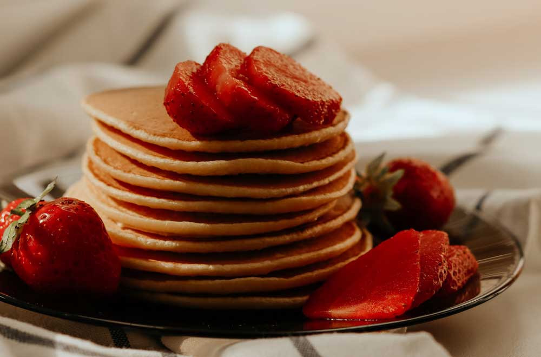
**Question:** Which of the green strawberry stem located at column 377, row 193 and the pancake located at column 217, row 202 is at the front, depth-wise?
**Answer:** the pancake

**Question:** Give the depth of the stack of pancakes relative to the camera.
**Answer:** about 36.8 centimeters

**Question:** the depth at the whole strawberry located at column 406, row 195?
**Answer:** about 46.3 centimeters

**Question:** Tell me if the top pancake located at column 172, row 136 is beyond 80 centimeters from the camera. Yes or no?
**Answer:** no

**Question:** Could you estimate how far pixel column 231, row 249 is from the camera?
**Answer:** about 37.2 centimeters

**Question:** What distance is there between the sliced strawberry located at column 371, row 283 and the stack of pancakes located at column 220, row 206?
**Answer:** about 6.1 centimeters

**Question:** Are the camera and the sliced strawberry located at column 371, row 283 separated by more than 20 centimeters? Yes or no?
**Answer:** yes

